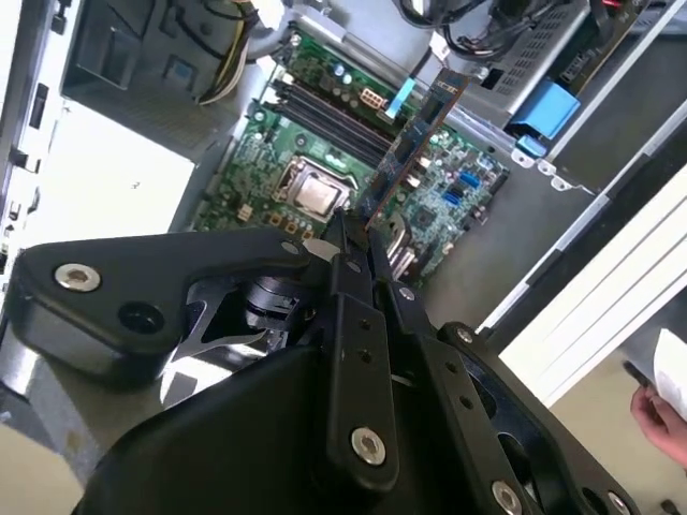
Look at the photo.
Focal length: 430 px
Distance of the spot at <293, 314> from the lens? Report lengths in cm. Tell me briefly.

Estimated at 11.0 cm.

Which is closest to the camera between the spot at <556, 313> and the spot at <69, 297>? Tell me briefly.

the spot at <69, 297>

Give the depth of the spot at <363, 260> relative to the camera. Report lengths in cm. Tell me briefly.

About 13.5 cm.

